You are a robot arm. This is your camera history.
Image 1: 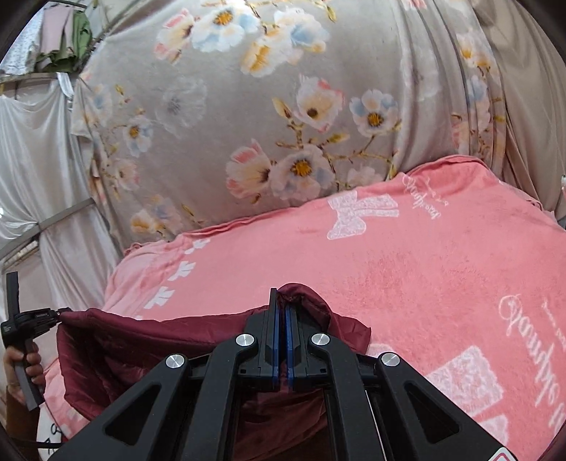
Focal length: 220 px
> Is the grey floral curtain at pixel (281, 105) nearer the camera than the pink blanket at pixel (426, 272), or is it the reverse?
the pink blanket
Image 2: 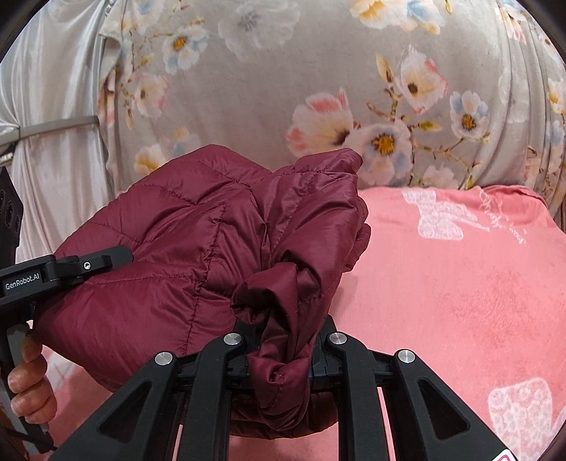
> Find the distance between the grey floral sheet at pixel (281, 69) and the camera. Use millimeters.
445 millimeters
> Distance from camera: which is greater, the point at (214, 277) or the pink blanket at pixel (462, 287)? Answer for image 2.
the pink blanket at pixel (462, 287)
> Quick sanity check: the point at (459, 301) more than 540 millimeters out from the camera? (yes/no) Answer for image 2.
no
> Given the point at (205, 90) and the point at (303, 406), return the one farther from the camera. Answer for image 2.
the point at (205, 90)
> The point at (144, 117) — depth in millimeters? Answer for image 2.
575 millimeters
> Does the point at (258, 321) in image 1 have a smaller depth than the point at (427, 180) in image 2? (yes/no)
yes
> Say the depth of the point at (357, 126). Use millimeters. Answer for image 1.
644 millimeters
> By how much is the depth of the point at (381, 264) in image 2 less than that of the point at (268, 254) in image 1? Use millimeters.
289 millimeters
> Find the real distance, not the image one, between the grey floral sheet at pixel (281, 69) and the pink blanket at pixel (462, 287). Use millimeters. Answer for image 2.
578 millimeters
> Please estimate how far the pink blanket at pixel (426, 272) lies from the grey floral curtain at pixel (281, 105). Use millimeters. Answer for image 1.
596 millimeters
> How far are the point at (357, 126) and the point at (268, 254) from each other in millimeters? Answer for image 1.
496 millimeters
